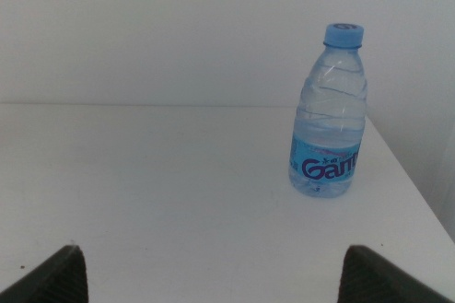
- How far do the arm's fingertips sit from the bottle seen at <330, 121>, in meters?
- 0.309 meters
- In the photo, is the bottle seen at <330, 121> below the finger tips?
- no
